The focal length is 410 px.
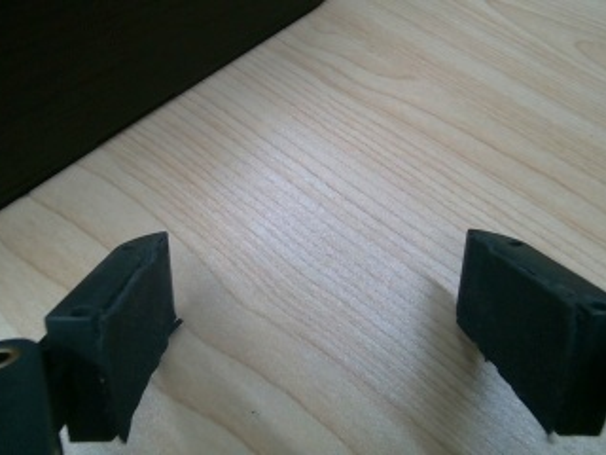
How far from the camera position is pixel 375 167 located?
128 millimetres

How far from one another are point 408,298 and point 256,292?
1.53 inches

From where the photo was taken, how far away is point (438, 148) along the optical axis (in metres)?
0.13

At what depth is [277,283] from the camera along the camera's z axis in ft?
0.35

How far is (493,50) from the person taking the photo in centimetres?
15.8

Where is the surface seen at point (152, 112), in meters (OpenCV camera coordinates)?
(-0.050, -0.038, 0.134)

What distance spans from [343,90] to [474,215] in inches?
2.40

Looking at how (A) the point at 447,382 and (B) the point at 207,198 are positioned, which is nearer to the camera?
(A) the point at 447,382

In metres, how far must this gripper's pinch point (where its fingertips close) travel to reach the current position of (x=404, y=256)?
0.02

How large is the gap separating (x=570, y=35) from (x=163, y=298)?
179 millimetres

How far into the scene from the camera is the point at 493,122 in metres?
0.14

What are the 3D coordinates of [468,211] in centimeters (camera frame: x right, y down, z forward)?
(4.8, -0.5, 12.1)

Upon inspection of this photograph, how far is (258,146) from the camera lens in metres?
0.13

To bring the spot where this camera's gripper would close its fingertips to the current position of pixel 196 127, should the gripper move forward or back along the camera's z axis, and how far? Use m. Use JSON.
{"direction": "forward", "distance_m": 0.019}

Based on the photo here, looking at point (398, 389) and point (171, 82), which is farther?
point (171, 82)

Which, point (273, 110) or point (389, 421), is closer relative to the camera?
point (389, 421)

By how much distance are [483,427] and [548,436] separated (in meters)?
0.01

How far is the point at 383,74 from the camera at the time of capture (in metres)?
0.15

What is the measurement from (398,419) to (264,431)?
0.03 meters

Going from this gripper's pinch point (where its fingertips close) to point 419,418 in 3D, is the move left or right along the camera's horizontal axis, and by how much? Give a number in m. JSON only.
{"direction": "right", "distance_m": 0.023}

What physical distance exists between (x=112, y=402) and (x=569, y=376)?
2.72 inches

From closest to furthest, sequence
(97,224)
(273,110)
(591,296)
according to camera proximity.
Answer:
(591,296)
(97,224)
(273,110)

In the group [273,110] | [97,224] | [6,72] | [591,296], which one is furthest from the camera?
[273,110]

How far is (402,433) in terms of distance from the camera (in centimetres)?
9.2

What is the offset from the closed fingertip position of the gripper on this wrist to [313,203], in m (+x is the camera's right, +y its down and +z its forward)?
(0.000, -0.013, 0.007)

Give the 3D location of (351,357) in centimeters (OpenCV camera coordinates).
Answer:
(1.1, 3.1, 9.9)

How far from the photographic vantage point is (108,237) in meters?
0.11
